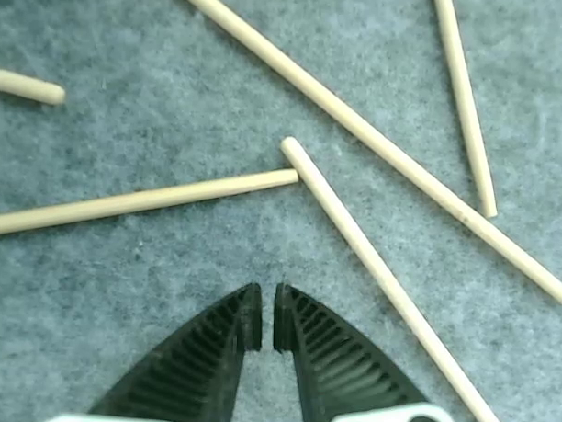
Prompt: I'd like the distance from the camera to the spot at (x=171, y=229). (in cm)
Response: Approx. 13.0 cm

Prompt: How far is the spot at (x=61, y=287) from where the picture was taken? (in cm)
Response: Approx. 12.6 cm

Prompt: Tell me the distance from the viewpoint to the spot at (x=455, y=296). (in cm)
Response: Approx. 14.2 cm

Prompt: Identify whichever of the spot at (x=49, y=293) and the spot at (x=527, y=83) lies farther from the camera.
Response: The spot at (x=527, y=83)

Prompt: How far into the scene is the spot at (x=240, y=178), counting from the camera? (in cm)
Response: Approx. 13.0 cm

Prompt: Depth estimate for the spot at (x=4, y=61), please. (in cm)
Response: Approx. 12.5 cm

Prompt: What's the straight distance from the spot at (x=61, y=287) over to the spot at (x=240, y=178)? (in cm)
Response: Approx. 6.2 cm

